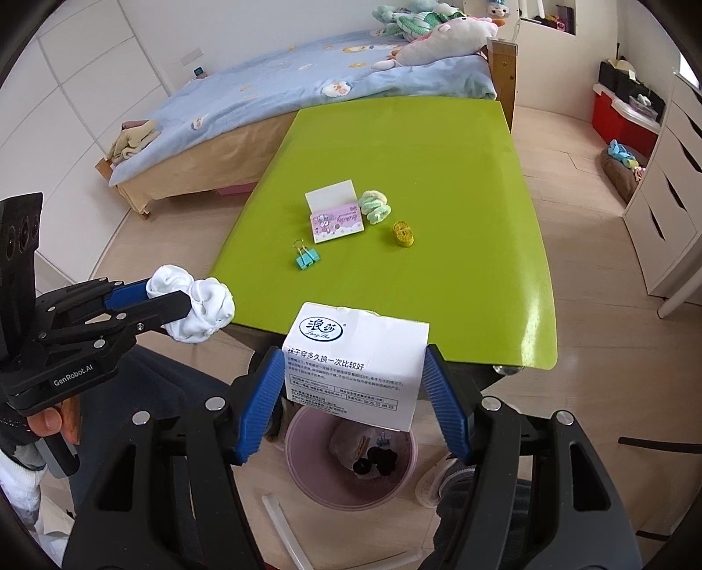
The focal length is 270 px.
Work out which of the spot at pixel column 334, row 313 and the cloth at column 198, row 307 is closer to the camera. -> the spot at pixel column 334, row 313
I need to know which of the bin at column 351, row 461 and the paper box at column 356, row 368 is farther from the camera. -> the bin
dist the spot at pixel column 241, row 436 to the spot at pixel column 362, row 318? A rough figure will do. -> 79 millimetres
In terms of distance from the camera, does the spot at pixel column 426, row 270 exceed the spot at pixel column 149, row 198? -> no
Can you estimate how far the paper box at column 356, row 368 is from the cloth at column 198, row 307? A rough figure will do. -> 113 millimetres
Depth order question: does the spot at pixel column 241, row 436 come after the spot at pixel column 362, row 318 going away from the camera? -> no
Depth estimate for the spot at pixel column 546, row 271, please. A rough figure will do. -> 254 millimetres
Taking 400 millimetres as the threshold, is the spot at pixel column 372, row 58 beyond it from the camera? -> yes
